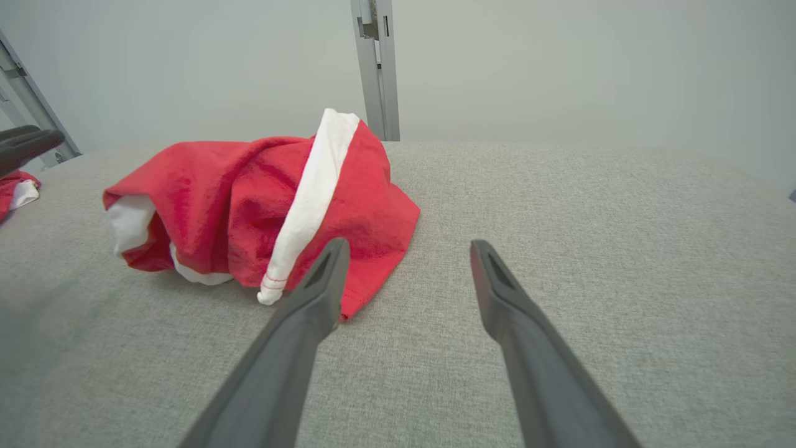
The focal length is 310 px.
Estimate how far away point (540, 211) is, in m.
0.270
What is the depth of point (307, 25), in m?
0.625
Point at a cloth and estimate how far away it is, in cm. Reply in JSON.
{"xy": [231, 209], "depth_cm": 17.7}
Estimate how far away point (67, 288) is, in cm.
23.8
